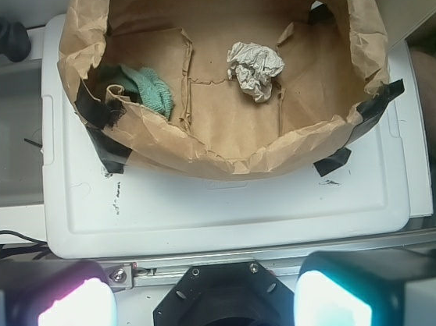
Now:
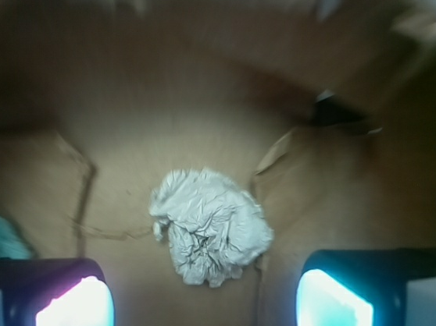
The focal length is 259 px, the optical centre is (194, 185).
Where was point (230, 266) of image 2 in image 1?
[266, 77]
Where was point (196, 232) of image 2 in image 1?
[250, 64]
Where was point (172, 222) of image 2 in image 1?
[238, 64]
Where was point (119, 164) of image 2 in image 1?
[205, 48]
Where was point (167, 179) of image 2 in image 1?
[234, 45]
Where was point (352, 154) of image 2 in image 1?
[328, 36]
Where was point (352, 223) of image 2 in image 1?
[330, 74]
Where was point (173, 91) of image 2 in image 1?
[233, 8]
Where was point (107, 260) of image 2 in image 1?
[202, 94]
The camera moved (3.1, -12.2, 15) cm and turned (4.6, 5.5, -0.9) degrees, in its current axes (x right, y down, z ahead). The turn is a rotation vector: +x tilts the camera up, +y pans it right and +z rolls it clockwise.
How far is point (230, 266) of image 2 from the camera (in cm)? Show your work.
In image 1: (266, 77)
Lens distortion: small
Without the rotation = (266, 77) rotated by (-4.6, -5.5, 0.9) degrees = (240, 104)
Disparity in y = 104 - 266 = -162 px
Pixels from centre = 104 - 185 = -81 px
Depth = (focal length * move down - pixels from centre * move ahead) / disparity = (259 * (-12.2) - (-81) * 15) / (-162) = (-3159.8 - (-1215)) / (-162) = -1944.8 / (-162) = 12.0 cm
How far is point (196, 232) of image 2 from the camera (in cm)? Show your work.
In image 1: (250, 64)
Lens distortion: small
Without the rotation = (250, 64) rotated by (-4.6, -5.5, 0.9) degrees = (225, 91)
Disparity in y = 91 - 232 = -141 px
Pixels from centre = 91 - 185 = -94 px
Depth = (focal length * move down - pixels from centre * move ahead) / disparity = (259 * (-12.2) - (-94) * 15) / (-141) = (-3159.8 - (-1410)) / (-141) = -1749.8 / (-141) = 12.4 cm
